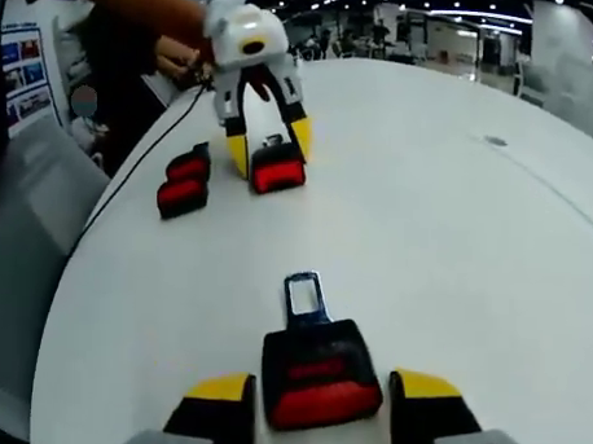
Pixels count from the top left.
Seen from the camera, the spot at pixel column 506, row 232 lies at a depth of 182 mm.
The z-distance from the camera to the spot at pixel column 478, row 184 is 241 mm.
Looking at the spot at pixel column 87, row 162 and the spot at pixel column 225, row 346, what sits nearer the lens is the spot at pixel column 225, row 346.
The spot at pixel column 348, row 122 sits 416 mm from the camera.
